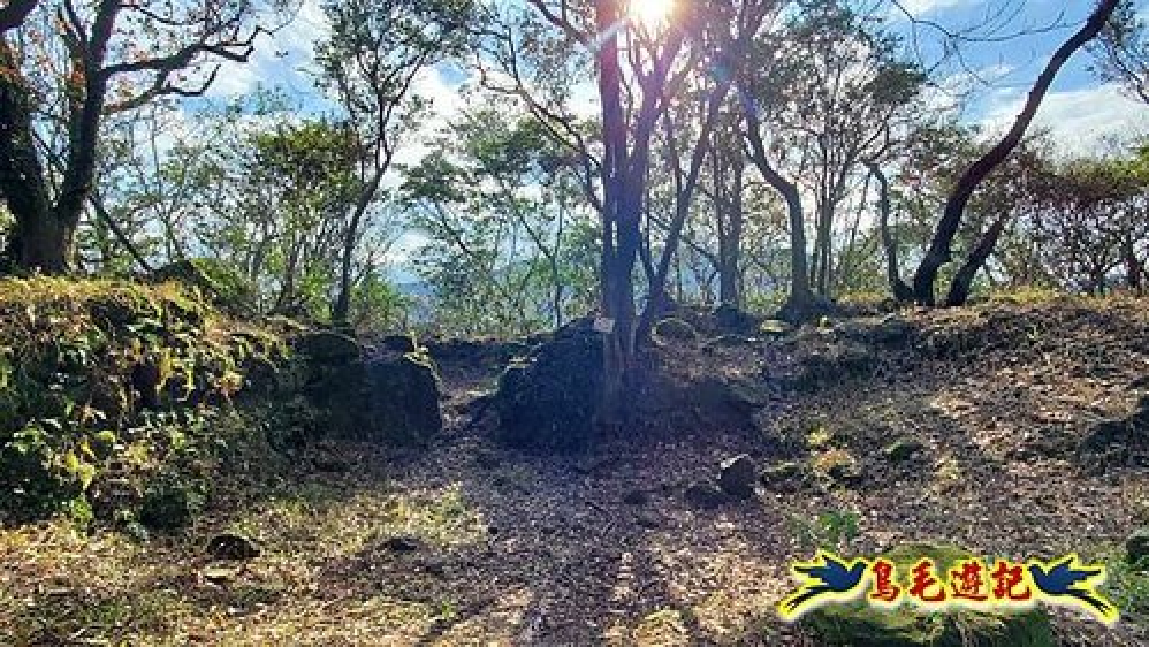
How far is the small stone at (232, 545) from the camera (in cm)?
418.8
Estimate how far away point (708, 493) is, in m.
5.684
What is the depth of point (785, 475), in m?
5.957
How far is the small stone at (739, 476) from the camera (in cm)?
569.1
